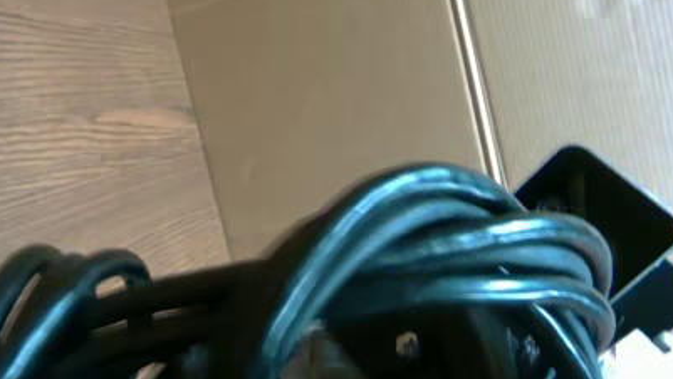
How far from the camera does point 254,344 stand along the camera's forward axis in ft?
0.283

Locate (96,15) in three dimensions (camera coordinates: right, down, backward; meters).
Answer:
(-0.318, -0.230, -0.676)

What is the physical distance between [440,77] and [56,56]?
50.8cm

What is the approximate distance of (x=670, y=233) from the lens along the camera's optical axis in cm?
17.4

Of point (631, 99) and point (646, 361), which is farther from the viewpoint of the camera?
point (646, 361)

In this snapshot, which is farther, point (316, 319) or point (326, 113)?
point (326, 113)

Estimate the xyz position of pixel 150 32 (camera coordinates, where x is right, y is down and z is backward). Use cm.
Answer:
(-28.4, -23.9, -79.2)

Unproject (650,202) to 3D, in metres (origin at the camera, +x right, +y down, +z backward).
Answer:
(0.093, 0.003, -0.176)

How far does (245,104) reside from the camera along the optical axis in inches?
33.95

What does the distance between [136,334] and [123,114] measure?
0.666 m

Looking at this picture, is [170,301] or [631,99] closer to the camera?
[170,301]

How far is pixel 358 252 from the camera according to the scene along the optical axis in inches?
3.88

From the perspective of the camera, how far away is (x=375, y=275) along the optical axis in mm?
103

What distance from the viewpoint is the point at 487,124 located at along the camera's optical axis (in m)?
0.783

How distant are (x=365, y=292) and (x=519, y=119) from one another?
28.40 inches

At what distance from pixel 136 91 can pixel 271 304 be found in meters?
0.716

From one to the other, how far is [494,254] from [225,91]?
31.48 inches

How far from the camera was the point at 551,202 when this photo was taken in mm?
185

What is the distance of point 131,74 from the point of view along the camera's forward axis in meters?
0.730

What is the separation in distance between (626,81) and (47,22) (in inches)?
28.10

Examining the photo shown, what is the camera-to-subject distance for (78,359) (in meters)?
0.091

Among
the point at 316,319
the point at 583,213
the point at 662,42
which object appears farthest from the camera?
the point at 662,42

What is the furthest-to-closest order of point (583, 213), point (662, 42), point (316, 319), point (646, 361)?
point (646, 361) > point (662, 42) > point (583, 213) > point (316, 319)
